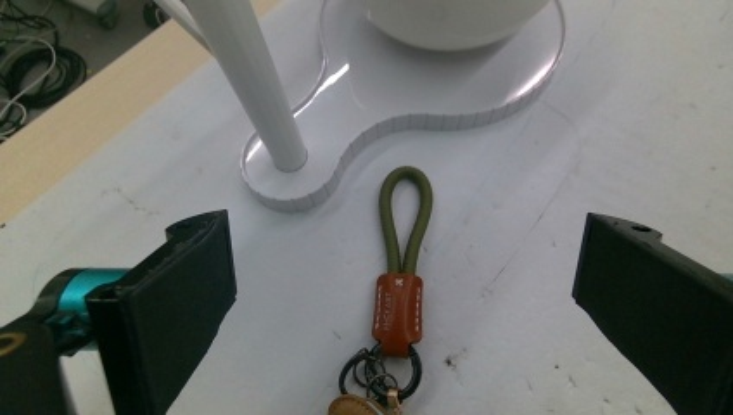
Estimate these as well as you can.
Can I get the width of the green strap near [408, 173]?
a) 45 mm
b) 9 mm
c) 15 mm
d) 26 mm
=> d
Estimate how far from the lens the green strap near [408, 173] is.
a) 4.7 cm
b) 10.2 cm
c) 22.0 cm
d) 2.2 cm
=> c
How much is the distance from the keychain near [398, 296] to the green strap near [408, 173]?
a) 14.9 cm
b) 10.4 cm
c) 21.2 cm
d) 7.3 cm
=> d
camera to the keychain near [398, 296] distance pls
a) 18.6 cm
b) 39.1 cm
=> a
